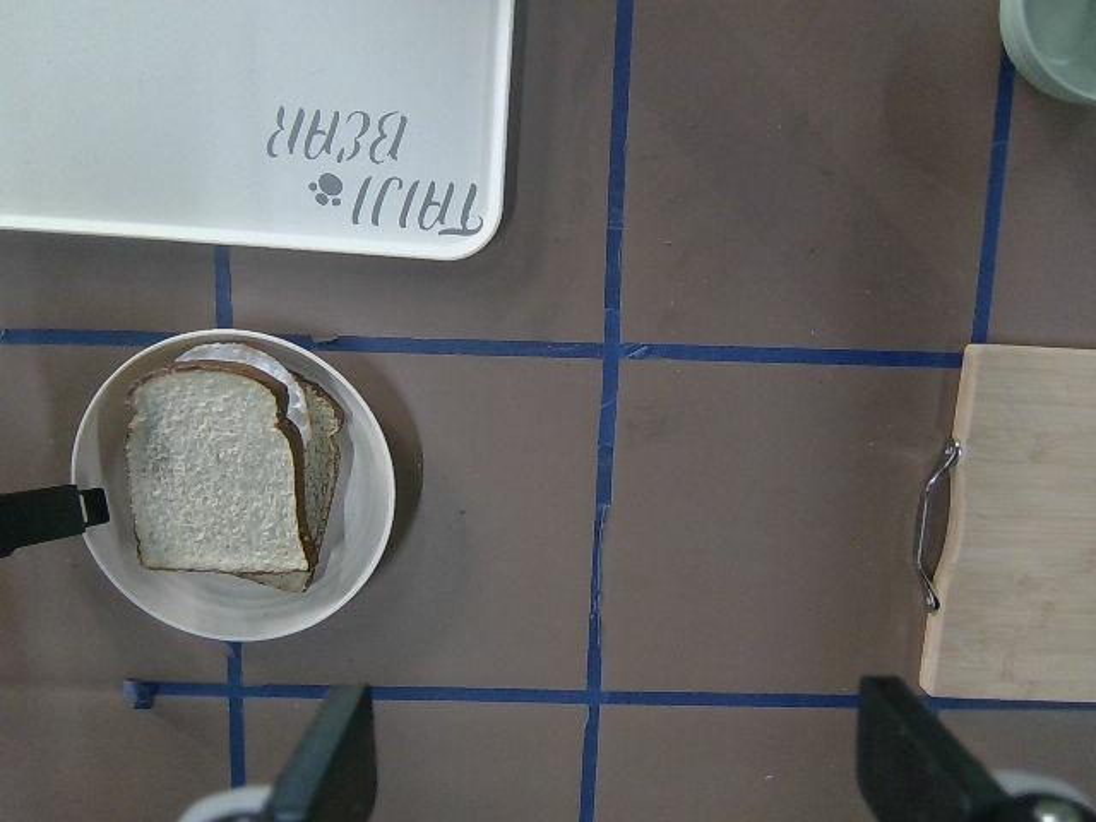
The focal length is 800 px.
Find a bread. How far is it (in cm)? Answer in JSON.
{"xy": [214, 449], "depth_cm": 46.4}
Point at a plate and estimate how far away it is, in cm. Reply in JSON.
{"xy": [218, 607], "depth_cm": 51.4}
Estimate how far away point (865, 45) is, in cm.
47.8
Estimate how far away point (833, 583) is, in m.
0.533
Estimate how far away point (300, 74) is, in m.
0.475
